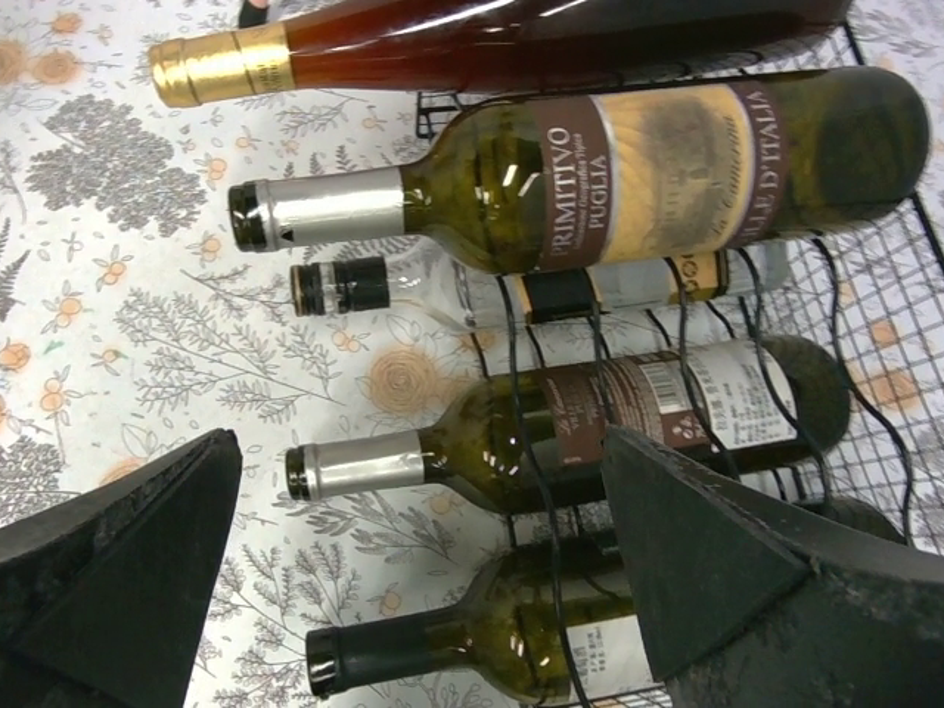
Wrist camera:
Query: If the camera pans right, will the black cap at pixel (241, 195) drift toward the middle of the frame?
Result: No
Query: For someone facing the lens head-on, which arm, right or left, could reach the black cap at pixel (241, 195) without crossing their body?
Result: Right
